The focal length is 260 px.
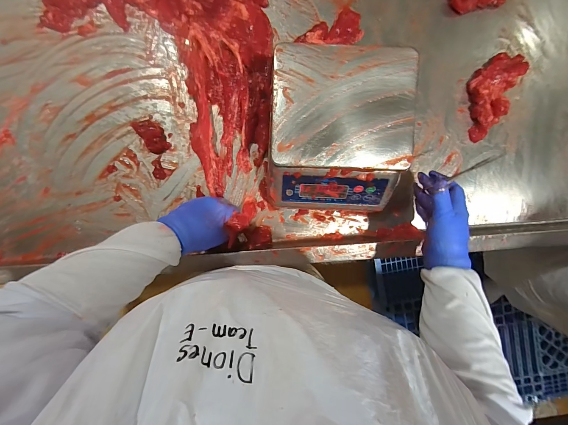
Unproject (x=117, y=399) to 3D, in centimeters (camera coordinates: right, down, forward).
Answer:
(-9.1, 10.2, 14.4)

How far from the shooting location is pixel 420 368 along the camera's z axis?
23.3 cm

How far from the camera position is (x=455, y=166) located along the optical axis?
0.536 meters

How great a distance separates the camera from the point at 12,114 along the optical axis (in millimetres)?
531

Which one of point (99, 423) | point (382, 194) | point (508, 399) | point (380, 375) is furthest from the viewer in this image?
point (382, 194)

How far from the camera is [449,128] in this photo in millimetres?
531

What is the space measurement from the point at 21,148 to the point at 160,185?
0.949 ft

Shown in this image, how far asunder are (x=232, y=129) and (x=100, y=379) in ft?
1.512

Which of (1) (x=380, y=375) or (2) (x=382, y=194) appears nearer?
(1) (x=380, y=375)

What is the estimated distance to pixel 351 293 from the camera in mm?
1246

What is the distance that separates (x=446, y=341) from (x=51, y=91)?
835mm

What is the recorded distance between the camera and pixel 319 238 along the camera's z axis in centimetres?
53.6

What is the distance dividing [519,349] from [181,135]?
59.58 inches

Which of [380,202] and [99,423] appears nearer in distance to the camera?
[99,423]

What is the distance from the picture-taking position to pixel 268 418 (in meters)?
0.151

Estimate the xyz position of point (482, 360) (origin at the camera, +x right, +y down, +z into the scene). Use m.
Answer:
(0.249, 0.186, 0.330)

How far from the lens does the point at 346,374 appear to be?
178 millimetres

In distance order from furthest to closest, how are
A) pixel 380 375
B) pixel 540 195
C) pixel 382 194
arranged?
pixel 540 195, pixel 382 194, pixel 380 375

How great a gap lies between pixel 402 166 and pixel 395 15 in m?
0.337

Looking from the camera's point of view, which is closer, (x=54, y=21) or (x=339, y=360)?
(x=339, y=360)

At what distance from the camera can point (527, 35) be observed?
0.527m

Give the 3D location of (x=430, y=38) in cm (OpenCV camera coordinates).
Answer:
(28.8, -34.2, 51.6)

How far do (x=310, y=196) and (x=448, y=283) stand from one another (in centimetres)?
25.5
